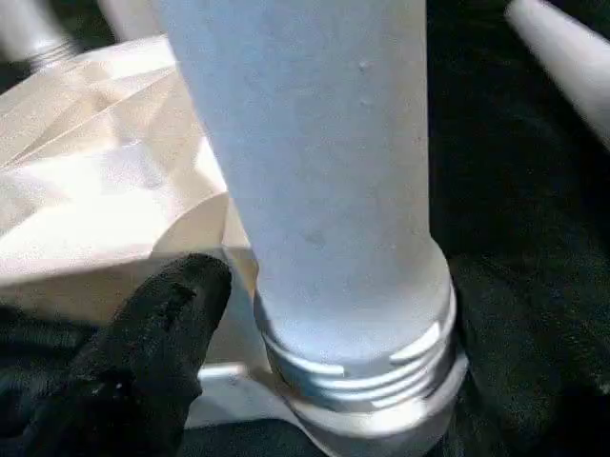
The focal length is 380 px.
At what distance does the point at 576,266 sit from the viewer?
0.547 ft

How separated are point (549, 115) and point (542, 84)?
56 mm

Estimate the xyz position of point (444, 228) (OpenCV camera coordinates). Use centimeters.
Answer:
(7.4, -0.1, 20.0)

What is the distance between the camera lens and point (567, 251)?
6.80 inches

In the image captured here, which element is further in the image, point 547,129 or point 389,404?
point 547,129

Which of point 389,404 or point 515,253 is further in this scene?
point 515,253

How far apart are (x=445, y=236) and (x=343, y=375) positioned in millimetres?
135

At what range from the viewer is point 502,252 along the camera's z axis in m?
0.18

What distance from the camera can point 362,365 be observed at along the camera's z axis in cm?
7.8

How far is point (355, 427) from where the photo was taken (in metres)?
0.08

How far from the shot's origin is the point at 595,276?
16.1cm

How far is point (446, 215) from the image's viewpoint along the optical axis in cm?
20.6

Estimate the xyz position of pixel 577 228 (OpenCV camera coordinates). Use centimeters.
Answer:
(13.4, 0.0, 18.2)

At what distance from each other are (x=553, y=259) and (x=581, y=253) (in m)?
0.01

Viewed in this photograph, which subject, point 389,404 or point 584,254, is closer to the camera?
point 389,404

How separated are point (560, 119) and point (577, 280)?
0.491 ft

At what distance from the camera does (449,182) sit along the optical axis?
0.23m
